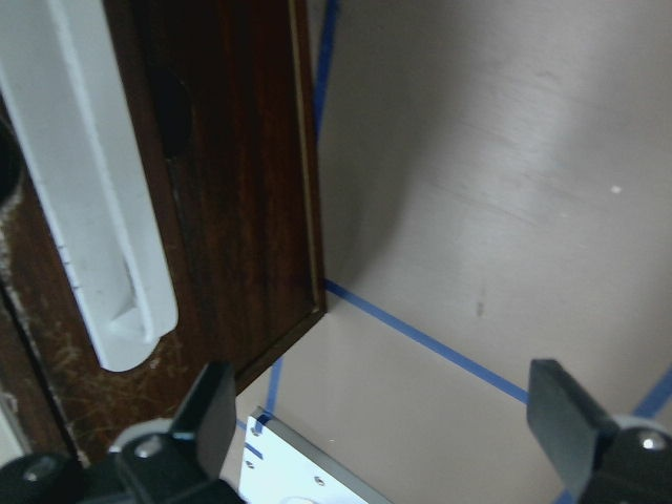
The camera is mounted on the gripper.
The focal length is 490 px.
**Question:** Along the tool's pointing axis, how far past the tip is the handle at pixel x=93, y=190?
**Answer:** 2.8 cm

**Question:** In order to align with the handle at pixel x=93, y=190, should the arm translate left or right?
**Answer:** left

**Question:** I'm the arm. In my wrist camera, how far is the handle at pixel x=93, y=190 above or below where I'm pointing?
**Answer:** up: 5.5 cm

